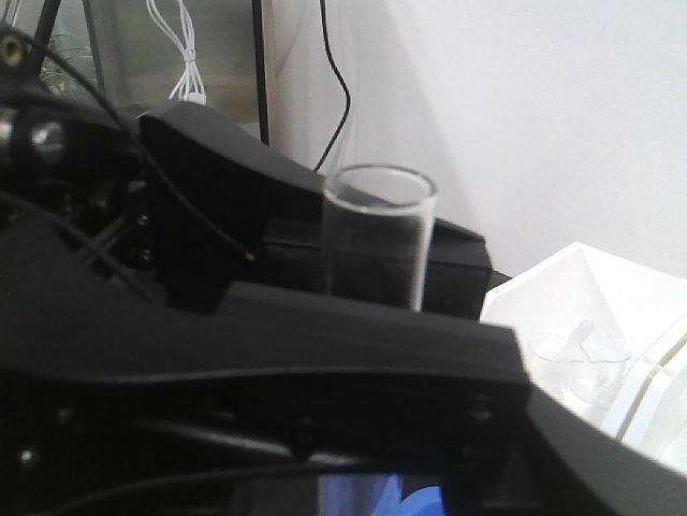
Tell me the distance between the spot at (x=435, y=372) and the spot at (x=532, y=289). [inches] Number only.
22
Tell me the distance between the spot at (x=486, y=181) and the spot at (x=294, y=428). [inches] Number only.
29
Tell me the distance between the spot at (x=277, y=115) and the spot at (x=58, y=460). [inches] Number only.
43
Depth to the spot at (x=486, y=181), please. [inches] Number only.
30
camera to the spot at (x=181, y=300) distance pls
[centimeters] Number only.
17
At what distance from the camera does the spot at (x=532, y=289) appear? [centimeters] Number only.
58
